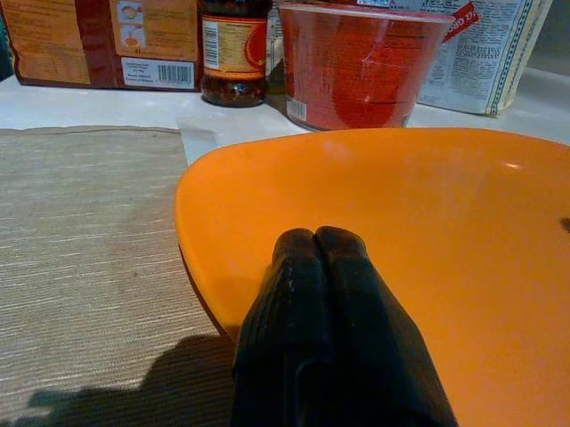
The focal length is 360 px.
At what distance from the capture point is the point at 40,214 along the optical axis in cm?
15.4

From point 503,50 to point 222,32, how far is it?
24.8 centimetres

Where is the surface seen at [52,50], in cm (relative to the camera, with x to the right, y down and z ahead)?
(-20.4, -14.2, 30.6)

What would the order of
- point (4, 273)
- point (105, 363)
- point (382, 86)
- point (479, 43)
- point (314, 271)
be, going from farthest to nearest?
point (479, 43)
point (382, 86)
point (4, 273)
point (105, 363)
point (314, 271)

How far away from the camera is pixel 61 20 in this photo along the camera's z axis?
294 mm

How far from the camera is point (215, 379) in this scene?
0.098 metres

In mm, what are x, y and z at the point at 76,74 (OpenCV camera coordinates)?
(-191, -126, 319)

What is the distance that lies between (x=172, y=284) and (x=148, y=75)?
27.1 centimetres

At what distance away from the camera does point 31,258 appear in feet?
0.428

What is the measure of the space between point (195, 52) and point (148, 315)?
0.283 m

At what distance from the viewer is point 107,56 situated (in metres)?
0.315

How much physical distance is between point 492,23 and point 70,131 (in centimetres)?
34.7

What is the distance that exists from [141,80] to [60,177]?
18.4 cm

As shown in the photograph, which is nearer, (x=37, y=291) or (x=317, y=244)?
(x=317, y=244)

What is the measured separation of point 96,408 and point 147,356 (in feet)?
0.056

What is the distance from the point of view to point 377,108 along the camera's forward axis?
26.1 centimetres

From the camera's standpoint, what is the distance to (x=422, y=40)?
0.783 ft

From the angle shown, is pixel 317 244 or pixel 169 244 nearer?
pixel 317 244

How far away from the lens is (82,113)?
272 millimetres

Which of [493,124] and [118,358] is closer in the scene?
[118,358]

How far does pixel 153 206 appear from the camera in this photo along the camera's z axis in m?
0.166

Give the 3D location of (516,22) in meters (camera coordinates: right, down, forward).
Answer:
(0.194, -0.165, 0.305)

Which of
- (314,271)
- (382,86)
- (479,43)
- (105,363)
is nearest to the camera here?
(314,271)
